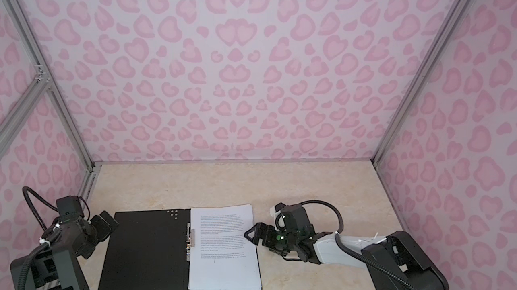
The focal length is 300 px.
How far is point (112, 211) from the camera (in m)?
1.08
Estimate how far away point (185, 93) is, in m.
1.04
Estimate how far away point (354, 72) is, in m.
0.98
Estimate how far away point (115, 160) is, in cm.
126.4
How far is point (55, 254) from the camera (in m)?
0.50
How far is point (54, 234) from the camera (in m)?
0.61
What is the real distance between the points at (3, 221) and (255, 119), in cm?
84.8
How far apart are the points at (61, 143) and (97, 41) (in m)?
0.39
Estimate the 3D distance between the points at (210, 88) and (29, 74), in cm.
55.3
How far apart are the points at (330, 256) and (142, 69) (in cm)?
78.4
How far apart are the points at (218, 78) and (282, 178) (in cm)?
45.6
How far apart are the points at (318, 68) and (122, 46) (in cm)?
62.0
